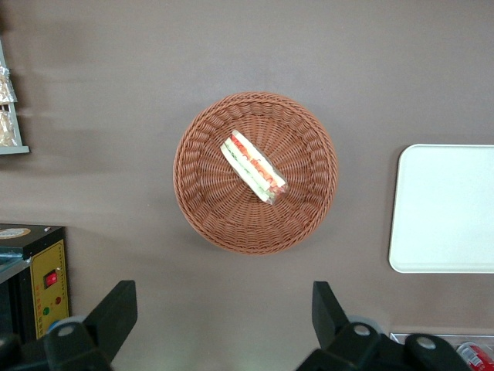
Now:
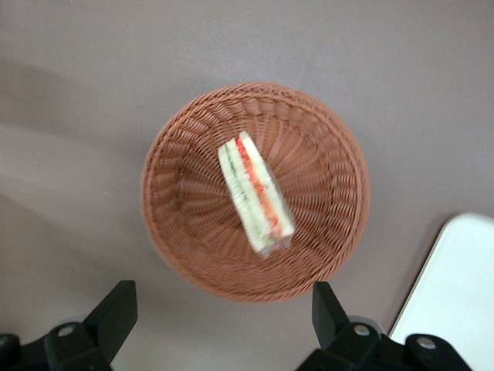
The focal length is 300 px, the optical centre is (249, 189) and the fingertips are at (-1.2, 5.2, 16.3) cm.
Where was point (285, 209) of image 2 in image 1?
[276, 170]
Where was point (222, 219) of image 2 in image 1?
[236, 199]
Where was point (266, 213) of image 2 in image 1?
[264, 177]
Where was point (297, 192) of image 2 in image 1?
[284, 163]
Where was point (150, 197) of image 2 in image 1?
[183, 194]
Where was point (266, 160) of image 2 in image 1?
[256, 145]
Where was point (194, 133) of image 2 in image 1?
[201, 141]
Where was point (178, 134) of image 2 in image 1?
[190, 145]
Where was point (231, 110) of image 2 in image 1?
[222, 118]
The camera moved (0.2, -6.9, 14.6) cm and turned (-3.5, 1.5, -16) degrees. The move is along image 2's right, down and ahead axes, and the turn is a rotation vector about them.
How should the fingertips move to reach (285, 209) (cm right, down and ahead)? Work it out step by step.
In image 1: (276, 170)
Lens distortion: small
With the camera's turn undone = (276, 170) rotated by (3.5, -1.5, 16) degrees = (275, 159)
Disparity in y = 159 − 209 = -50 px
Pixels from centre = 159 − 189 = -30 px
Depth = (focal length × move down − pixels from centre × move ahead) ÷ disparity = (300 × (-6.9) − (-30) × 14.6) ÷ (-50) = (-2070 − (-438)) ÷ (-50) = -1632 ÷ (-50) = 32.6 cm
Right of the camera = (x − centre x) × depth ÷ focal length = (285 − 249) × 32.6 ÷ 300 = 3.9 cm
Down from the camera = (y − centre y) × depth ÷ focal length = (209 − 189) × 32.6 ÷ 300 = 2.2 cm
Offset = (right, down, depth) − fingertips = (3.9, 2.2, 32.6) − (-1.2, 5.2, 16.3) = (5.1, -3.0, 16.3) cm
If I closed now, would that point be between the fingertips? no
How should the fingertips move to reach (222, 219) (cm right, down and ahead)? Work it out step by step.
In image 1: (236, 199)
Lens distortion: small
With the camera's turn undone = (236, 199) rotated by (3.5, -1.5, 16) degrees = (229, 176)
Disparity in y = 176 − 219 = -43 px
Pixels from centre = 176 − 189 = -13 px
Depth = (focal length × move down − pixels from centre × move ahead) ÷ disparity = (300 × (-6.9) − (-13) × 14.6) ÷ (-43) = (-2070 − (-189.8)) ÷ (-43) = -1880.2 ÷ (-43) = 43.7 cm
Right of the camera = (x − centre x) × depth ÷ focal length = (222 − 249) × 43.7 ÷ 300 = -3.9 cm
Down from the camera = (y − centre y) × depth ÷ focal length = (219 − 189) × 43.7 ÷ 300 = 4.4 cm
Offset = (right, down, depth) − fingertips = (-3.9, 4.4, 43.7) − (-1.2, 5.2, 16.3) = (-2.7, -0.8, 27.4) cm
If I closed now, would that point be between the fingertips? no
